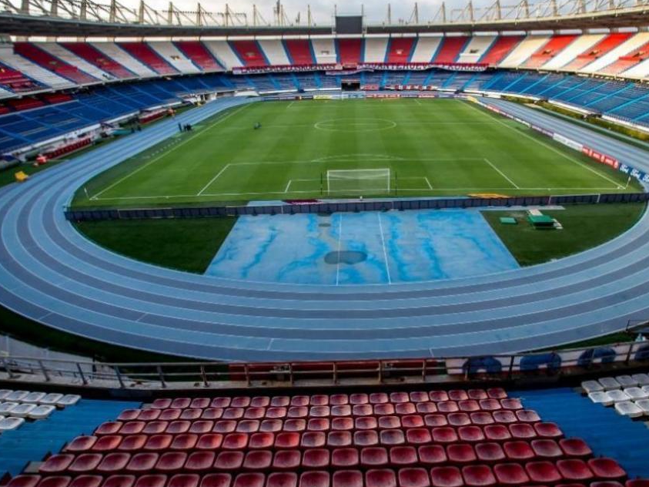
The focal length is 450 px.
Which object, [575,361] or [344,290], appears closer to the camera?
[575,361]

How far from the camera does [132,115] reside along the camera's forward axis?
63612mm

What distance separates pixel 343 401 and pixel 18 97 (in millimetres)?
60406

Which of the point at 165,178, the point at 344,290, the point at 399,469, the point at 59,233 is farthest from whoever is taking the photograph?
the point at 165,178

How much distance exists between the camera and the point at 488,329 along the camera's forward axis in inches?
683

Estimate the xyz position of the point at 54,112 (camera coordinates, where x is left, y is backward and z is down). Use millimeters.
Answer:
(31967, -56132, -15504)

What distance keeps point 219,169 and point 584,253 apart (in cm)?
2970

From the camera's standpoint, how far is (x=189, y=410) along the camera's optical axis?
10.0 m

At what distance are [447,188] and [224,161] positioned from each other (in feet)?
68.9

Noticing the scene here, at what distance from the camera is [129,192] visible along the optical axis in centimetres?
3558

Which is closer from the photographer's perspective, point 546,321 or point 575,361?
point 575,361

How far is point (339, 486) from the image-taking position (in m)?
6.51

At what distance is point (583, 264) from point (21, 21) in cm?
6348

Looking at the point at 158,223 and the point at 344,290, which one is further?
the point at 158,223

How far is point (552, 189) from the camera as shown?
105 feet

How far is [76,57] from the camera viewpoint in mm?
71398

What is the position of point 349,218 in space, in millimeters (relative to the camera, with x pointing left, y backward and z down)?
(-1681, -28594, -1582)

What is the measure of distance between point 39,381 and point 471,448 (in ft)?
35.6

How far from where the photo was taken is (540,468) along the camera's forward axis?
6591 millimetres

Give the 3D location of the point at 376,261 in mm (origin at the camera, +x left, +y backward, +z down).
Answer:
(-2741, -23014, 934)

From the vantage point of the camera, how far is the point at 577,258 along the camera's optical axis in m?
22.0

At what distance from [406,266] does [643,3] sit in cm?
5192

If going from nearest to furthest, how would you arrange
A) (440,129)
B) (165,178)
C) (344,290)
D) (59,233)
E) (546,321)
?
(546,321)
(344,290)
(59,233)
(165,178)
(440,129)
